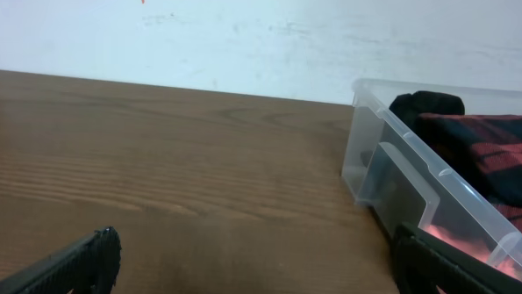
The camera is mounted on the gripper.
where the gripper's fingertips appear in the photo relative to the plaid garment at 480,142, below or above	below
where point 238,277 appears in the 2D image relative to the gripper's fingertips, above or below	below
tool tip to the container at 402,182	0.231 m
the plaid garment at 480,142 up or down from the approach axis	down
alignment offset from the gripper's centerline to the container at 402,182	right: 0.148 m, down: 0.085 m
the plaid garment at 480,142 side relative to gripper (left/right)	right
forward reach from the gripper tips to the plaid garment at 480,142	0.145 m
